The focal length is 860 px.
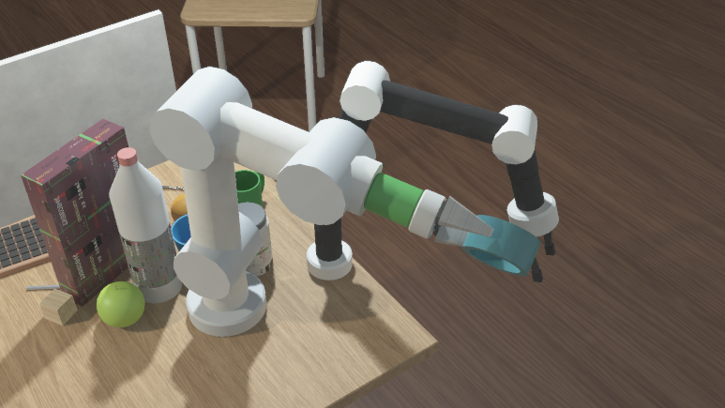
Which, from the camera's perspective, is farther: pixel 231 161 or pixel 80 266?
pixel 80 266

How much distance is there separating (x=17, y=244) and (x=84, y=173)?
12.75 inches

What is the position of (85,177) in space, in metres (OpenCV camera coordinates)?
(-0.468, -0.044, 1.457)

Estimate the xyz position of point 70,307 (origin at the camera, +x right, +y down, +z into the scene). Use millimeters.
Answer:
(-522, 184, 1538)

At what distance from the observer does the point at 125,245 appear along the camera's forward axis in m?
1.491

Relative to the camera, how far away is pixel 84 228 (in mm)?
1499

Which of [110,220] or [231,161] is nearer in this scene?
[231,161]

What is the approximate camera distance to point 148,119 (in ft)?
7.119

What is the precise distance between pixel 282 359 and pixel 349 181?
1.378ft

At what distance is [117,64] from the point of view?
6.671ft

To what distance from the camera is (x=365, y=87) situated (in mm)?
1317

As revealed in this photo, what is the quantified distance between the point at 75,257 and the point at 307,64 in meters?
1.504

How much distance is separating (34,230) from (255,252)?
511 millimetres

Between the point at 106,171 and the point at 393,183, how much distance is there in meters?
0.563

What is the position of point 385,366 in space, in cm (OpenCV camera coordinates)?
(3.8, 27.5, 145.7)

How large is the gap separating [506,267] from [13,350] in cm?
86.7

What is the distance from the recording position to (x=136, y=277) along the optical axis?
5.038 feet

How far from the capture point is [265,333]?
59.63 inches

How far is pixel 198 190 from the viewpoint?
1.324 meters

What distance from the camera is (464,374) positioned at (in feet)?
7.400
